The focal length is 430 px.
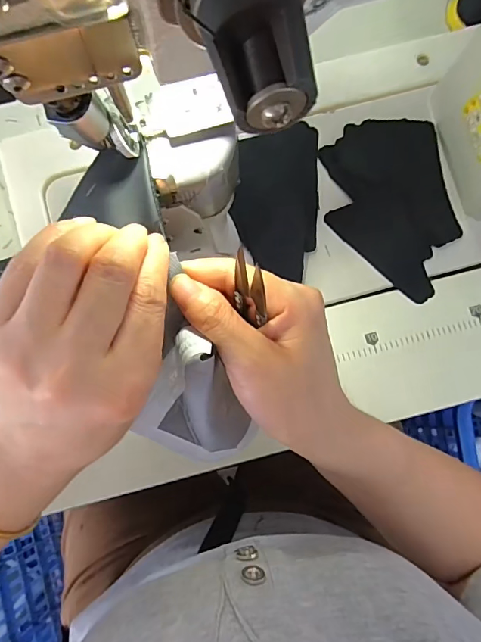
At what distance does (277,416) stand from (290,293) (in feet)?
0.203

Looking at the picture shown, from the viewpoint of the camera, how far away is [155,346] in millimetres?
182

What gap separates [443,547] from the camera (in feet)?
0.951

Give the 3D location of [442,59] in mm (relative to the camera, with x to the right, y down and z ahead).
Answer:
(192, -249, 415)

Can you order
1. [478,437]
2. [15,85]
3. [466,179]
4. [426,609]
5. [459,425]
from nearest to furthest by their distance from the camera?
[15,85] < [426,609] < [466,179] < [459,425] < [478,437]

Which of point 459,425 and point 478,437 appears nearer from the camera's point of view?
point 459,425

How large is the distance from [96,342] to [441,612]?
214 mm

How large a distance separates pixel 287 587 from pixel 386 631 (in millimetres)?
49

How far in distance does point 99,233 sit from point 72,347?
0.178 ft

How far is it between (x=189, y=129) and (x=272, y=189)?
18.4 centimetres

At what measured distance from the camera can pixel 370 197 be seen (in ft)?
1.302

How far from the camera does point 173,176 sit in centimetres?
22.2

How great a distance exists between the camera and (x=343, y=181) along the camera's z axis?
0.402m

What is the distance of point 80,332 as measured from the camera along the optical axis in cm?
16.3

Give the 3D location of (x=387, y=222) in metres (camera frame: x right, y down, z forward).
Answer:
(0.134, -0.090, 0.396)

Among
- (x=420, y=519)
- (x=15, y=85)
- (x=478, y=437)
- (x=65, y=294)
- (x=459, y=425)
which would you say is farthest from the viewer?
(x=478, y=437)

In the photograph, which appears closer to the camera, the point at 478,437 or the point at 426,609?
the point at 426,609

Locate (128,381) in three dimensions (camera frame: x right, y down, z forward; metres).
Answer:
(-0.044, 0.024, 0.169)

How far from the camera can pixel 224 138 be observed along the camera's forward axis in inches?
8.90

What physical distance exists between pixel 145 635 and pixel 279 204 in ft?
1.066

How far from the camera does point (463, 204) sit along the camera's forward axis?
40.1 cm

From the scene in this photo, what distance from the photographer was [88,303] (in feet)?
0.544

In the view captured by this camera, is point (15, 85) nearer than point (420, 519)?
Yes
